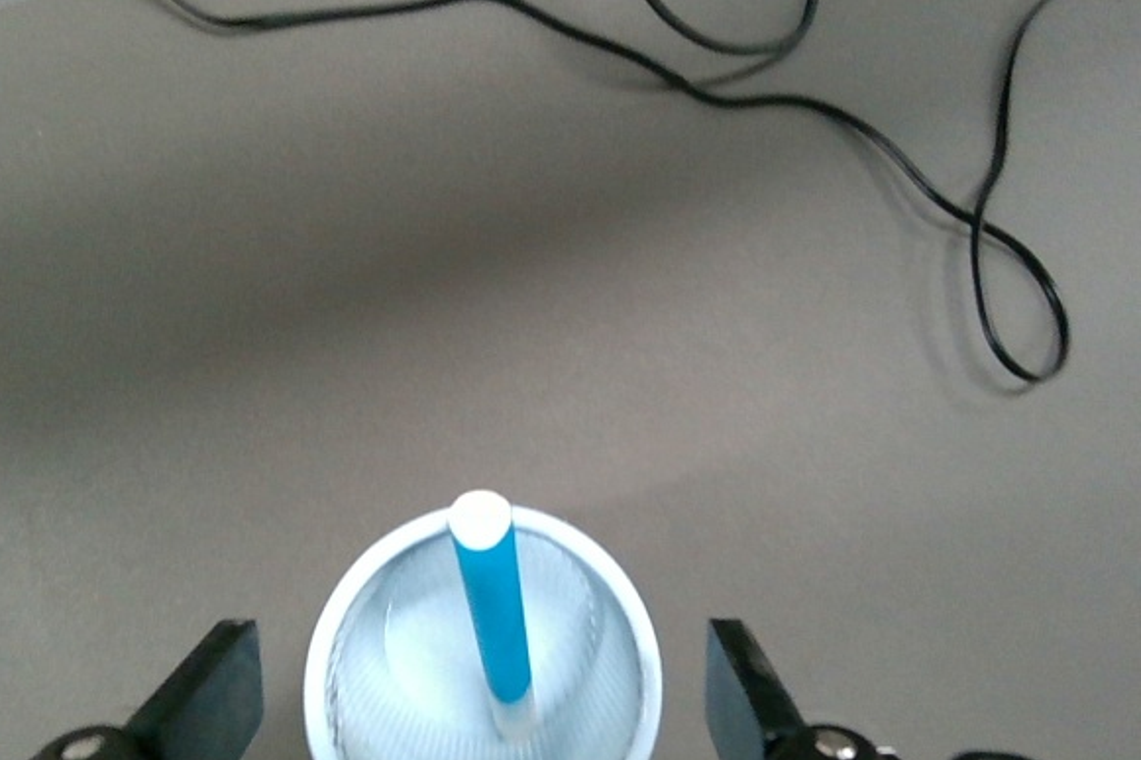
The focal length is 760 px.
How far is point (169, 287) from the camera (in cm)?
30.3
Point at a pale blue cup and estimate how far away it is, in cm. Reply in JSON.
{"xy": [413, 749], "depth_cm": 23.7}
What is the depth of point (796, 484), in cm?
30.0
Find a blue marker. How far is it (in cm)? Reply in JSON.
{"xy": [491, 603], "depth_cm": 19.2}
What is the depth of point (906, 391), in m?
0.31
